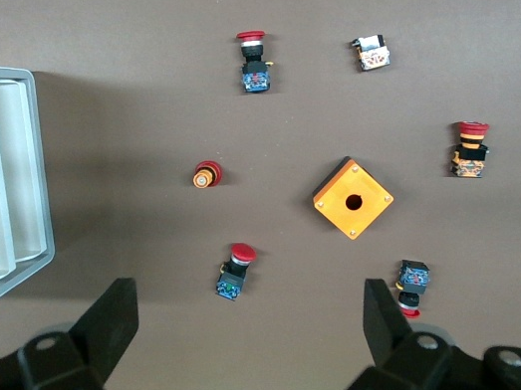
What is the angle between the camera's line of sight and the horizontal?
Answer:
about 74 deg
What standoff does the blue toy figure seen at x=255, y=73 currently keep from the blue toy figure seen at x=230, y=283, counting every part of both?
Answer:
about 22.3 cm
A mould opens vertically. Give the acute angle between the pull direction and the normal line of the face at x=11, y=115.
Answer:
about 73 deg
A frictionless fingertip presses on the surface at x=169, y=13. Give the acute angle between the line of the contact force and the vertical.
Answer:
about 0 deg
